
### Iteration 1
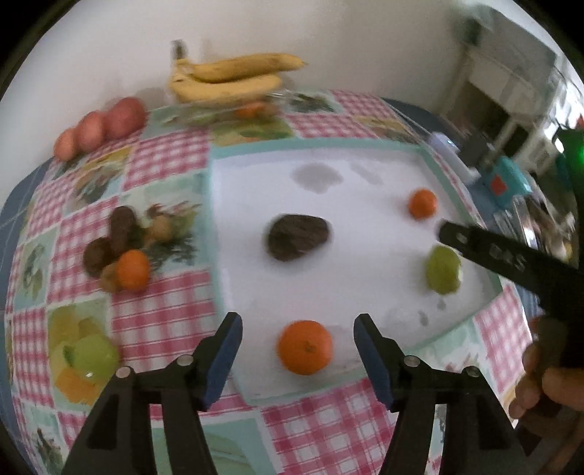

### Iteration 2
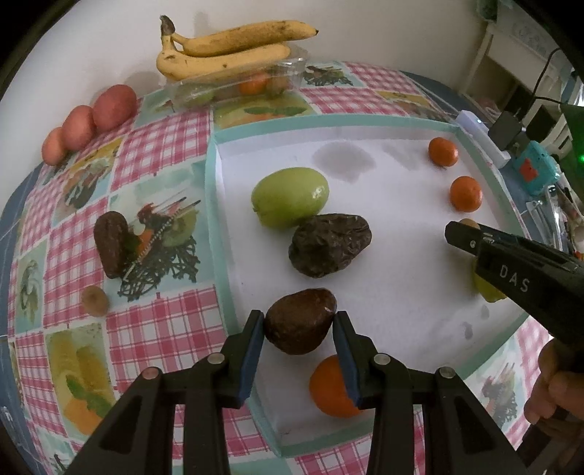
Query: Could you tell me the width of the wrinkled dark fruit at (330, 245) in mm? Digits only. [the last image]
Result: 34
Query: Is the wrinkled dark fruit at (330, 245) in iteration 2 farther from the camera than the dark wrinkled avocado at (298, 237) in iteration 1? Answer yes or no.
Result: no
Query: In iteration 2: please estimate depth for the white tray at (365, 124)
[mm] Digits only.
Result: 181
